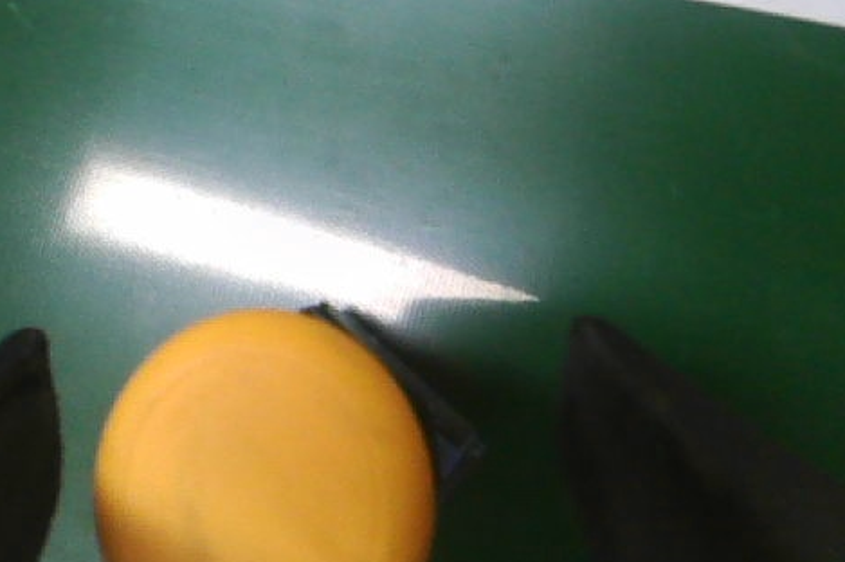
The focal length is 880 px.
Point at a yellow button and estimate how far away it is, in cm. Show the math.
Position in the image: (267, 478)
Endpoints: (98, 456), (427, 456)
Size in pixels = 427 - 98 = 329 px
Actual size ≈ 3.9 cm
Distance from the camera = focal length × actual size / size in pixels = 880 × 3.9 / 329 = 10.4 cm
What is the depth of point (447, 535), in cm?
16.0
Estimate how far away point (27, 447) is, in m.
0.10
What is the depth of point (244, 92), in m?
0.18
